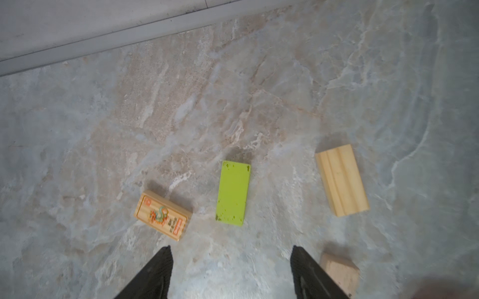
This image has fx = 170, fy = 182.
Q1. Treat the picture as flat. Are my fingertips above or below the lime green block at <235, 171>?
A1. below

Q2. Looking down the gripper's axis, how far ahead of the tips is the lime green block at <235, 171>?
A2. about 9.0 cm

